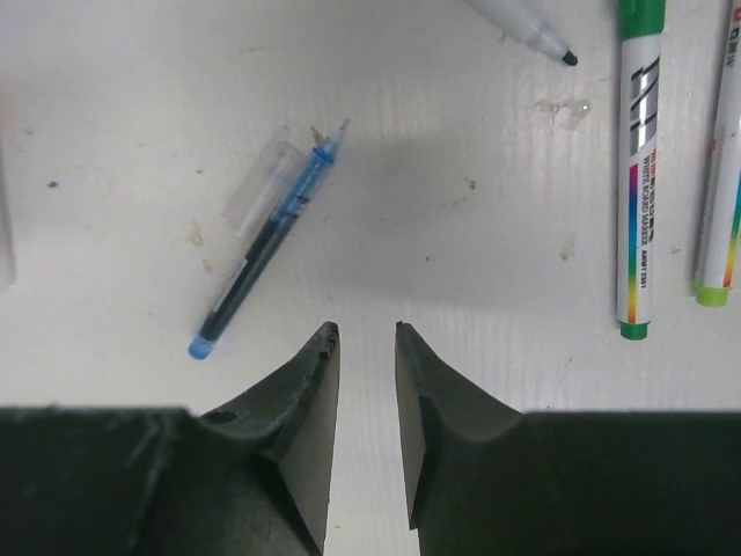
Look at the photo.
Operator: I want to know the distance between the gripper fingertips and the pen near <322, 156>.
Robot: From the end effector fingertips to the pen near <322, 156> it is 6.7 cm.
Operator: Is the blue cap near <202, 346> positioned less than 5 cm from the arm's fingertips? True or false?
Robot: false
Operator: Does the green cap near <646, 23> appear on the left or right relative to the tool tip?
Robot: The lateral correction needed for the green cap near <646, 23> is to the right.
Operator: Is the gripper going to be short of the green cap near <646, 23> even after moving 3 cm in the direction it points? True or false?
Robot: true
